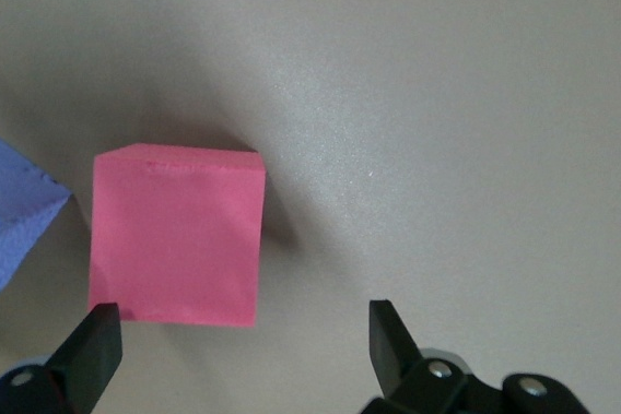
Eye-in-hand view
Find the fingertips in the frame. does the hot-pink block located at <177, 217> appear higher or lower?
higher
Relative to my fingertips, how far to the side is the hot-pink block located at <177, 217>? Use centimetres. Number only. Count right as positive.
-2.3
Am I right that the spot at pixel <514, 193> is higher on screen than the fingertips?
yes
